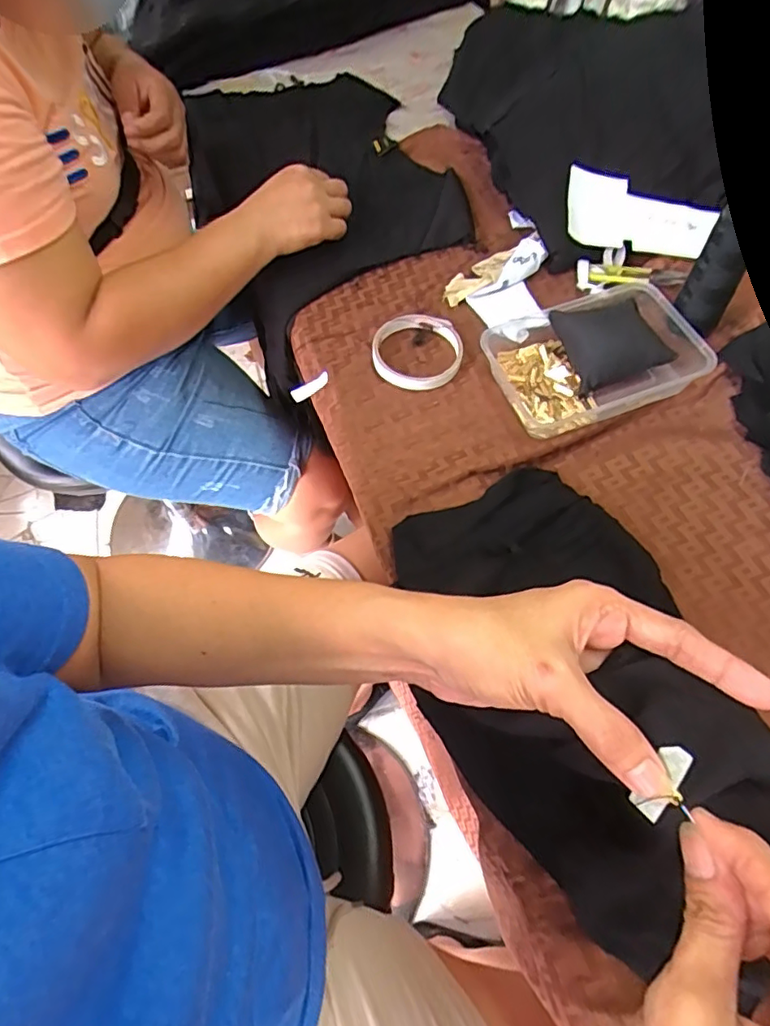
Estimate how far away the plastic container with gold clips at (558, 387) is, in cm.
49.6
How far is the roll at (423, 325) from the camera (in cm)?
52.3
